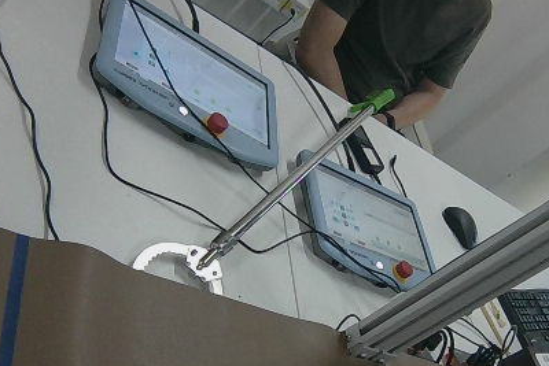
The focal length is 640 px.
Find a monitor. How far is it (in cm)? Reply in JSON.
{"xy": [216, 84], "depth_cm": 98.6}
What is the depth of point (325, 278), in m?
0.966
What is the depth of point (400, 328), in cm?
69.4
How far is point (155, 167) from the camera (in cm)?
83.2
